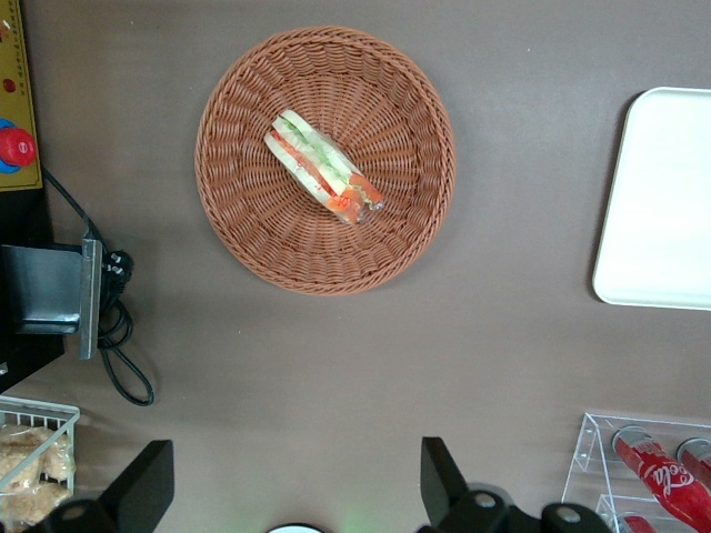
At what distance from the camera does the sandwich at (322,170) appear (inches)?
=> It's roughly 16.7in from the lens.
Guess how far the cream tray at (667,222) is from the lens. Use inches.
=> Estimated at 21.0in.
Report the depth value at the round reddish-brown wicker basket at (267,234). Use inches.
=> About 21.4in from the camera.
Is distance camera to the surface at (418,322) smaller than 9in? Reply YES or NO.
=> NO
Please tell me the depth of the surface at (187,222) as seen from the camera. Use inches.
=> 21.8in.
